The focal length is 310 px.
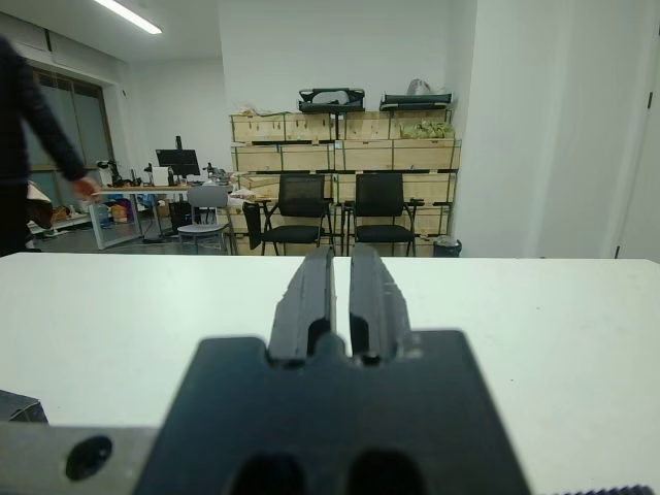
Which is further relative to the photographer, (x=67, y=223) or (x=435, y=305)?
(x=67, y=223)

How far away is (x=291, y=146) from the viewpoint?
3.154m

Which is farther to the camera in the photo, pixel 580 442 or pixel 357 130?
pixel 357 130

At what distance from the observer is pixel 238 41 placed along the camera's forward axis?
3.094 metres

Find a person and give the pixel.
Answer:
[21,144]

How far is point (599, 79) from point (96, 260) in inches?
122.65

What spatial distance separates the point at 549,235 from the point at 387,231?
1337 mm

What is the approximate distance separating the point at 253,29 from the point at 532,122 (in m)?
2.758

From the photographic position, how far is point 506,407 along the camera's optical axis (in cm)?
23.8

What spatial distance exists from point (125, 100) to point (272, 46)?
121.62 inches

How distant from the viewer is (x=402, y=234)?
2.457 meters

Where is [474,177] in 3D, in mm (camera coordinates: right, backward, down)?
(1133, -2577, -731)

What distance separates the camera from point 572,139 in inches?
90.90

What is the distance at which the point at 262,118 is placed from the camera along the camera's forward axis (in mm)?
3149

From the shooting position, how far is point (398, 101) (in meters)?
2.851

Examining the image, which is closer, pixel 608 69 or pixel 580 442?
pixel 580 442

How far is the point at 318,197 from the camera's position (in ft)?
9.122

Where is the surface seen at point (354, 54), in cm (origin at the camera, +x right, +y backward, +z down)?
(13.3, -294.7, -203.3)
